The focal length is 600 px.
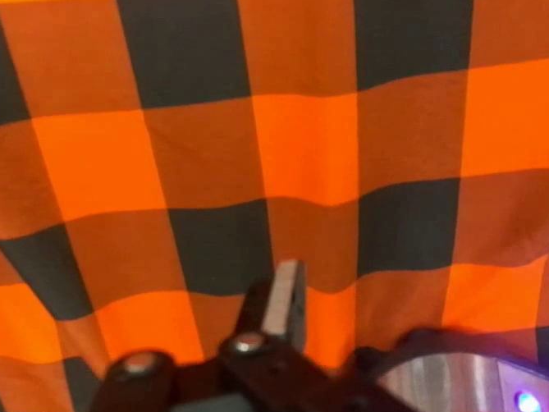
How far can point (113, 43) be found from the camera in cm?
21.1

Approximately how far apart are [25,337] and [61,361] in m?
0.02

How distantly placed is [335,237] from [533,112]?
0.09 meters

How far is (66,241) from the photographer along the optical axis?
0.816 feet

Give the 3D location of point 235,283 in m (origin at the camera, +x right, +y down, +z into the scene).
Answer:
(-0.015, 0.032, 0.248)

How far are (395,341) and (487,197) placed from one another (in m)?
0.07

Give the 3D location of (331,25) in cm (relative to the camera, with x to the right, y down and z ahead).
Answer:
(1.9, -5.8, 19.5)

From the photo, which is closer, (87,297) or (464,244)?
(464,244)

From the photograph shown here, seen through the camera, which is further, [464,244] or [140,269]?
[140,269]

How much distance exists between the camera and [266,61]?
0.20 metres

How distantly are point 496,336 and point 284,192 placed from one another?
0.11m

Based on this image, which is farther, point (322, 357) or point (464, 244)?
point (322, 357)

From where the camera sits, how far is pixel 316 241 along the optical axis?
0.23m

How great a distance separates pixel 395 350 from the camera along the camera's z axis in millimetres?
242

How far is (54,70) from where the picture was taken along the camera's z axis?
21.9 cm

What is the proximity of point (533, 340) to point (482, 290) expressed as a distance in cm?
3.4

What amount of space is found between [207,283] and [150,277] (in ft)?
0.08

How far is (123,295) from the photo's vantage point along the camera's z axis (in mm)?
258

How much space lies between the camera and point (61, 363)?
0.924 feet

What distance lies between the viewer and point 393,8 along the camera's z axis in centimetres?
18.9

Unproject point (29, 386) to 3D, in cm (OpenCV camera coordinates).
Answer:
(-11.0, 8.2, 29.0)
